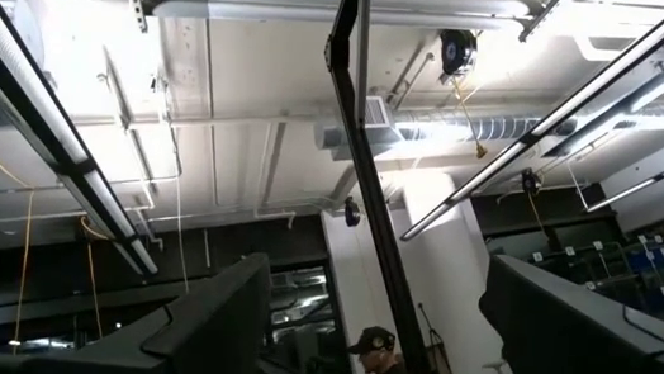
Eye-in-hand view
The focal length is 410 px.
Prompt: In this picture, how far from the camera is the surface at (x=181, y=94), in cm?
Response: 300.7

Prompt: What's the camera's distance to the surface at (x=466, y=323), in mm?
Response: 4169

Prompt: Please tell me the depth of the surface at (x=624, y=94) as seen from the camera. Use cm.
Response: 340.4

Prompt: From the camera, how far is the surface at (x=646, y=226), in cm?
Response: 506.1

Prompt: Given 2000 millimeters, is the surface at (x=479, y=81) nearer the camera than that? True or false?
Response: False

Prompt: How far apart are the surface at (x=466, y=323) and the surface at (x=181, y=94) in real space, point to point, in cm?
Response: 344.3

